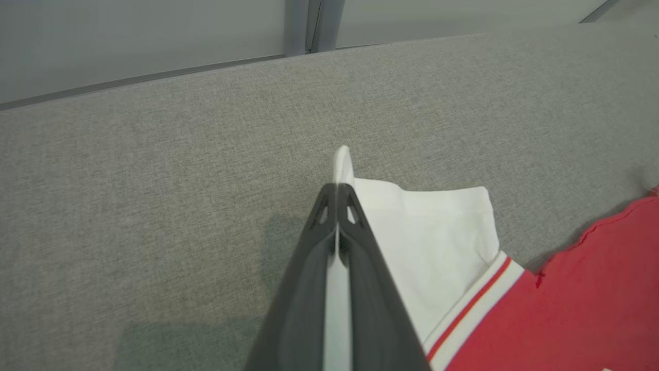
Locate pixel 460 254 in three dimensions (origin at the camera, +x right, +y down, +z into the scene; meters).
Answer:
(0.080, 0.047, 0.150)

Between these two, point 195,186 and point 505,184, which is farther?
point 505,184

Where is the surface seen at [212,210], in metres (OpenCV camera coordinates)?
(-0.064, 0.019, 0.137)

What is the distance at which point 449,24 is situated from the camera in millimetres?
581

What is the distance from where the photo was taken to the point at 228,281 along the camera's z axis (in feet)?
0.414

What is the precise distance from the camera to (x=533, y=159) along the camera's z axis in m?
0.193

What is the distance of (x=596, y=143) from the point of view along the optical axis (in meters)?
0.218

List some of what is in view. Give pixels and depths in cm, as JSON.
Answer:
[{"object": "garment", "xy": [437, 232], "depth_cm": 15.4}]

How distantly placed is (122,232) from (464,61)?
287 millimetres

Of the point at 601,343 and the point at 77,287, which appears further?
the point at 601,343

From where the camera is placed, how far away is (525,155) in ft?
0.633

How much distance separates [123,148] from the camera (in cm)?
14.3

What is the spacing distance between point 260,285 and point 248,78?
14.0 centimetres

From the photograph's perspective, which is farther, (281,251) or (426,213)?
(426,213)

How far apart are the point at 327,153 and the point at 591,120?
0.870 feet

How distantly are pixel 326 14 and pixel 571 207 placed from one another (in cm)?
46.0

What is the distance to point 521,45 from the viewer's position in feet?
0.847

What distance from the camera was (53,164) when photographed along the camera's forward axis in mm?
133
